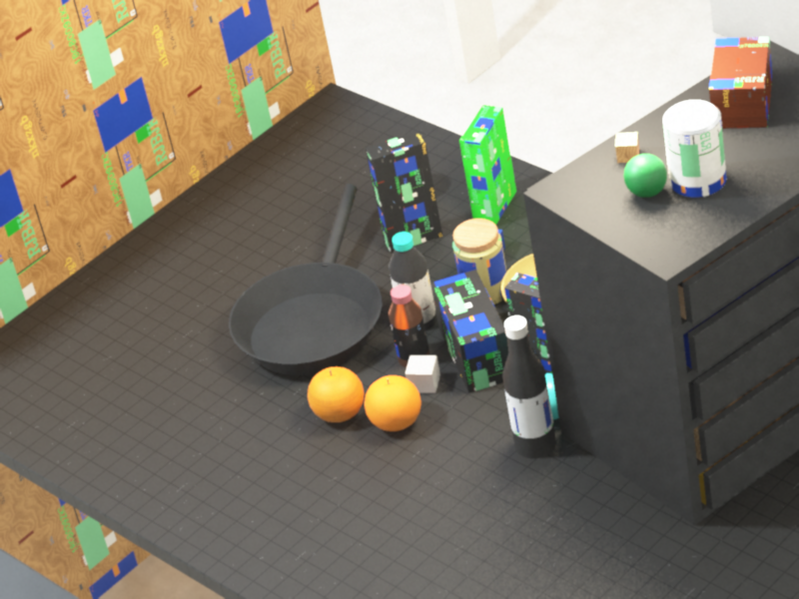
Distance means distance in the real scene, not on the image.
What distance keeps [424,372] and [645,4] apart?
2114 mm

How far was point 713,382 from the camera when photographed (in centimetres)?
320.5

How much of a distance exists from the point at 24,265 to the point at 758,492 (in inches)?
49.80

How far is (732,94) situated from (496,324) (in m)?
0.546

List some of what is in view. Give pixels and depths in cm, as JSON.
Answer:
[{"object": "jar", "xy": [480, 254], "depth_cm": 370.1}, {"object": "can", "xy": [694, 149], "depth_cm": 313.1}]

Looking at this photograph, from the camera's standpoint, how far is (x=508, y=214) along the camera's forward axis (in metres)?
3.941

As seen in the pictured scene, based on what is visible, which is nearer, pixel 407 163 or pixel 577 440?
pixel 577 440

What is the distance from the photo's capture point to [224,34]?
4.070m

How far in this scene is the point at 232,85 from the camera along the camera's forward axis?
4.127m

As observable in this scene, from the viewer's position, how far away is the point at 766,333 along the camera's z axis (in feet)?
10.643

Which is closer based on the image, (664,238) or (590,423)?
(664,238)

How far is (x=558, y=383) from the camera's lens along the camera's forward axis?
345.5 centimetres

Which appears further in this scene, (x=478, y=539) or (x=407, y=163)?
(x=407, y=163)

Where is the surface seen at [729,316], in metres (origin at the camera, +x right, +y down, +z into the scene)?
(0.428, 0.023, 3.164)

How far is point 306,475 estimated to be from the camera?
354.2cm

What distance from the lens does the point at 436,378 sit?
11.950 ft

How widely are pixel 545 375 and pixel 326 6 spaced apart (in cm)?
244.4

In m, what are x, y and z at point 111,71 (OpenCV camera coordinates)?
(-0.461, -0.365, 3.907)
